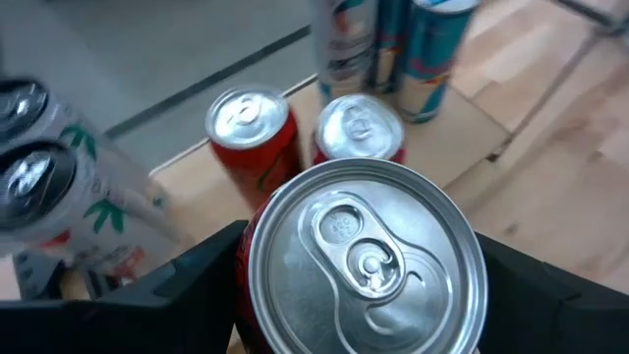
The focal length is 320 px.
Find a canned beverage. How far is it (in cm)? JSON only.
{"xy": [359, 132], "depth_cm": 19.8}
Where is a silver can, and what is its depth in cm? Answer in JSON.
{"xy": [73, 216], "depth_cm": 16.1}
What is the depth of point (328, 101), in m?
0.335
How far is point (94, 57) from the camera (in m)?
1.777
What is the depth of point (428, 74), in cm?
28.5
